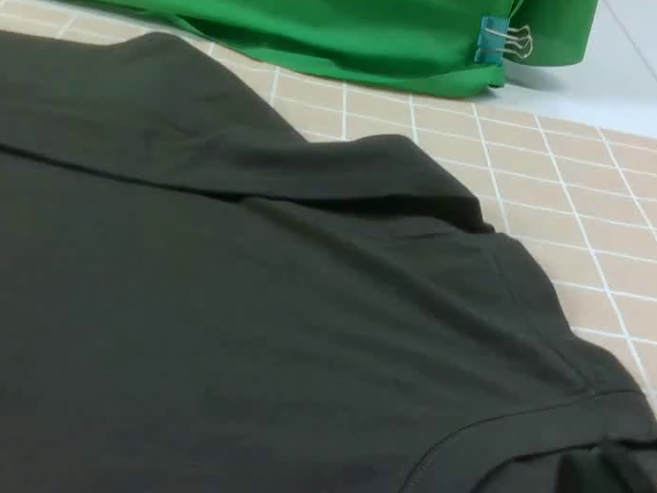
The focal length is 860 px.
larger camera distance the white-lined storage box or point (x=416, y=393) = not in the image
depth reading for the binder clip = 67.1 centimeters
which nearer point (x=478, y=389) or point (x=519, y=154) = point (x=478, y=389)
